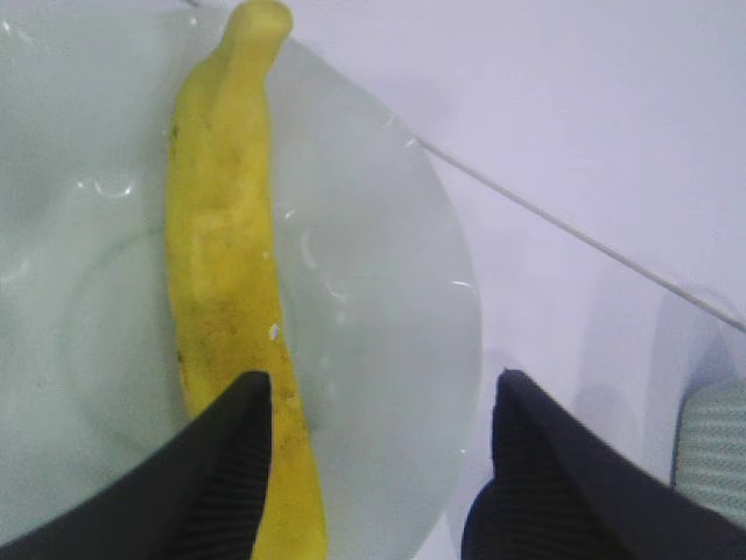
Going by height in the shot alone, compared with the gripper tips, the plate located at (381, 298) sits higher.
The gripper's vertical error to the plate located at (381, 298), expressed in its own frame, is 1.4 inches down.
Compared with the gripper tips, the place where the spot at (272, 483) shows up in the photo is lower.
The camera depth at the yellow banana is 8.2 inches.
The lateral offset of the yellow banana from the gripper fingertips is 2.2 inches left.
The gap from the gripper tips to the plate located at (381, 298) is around 5.5 inches.
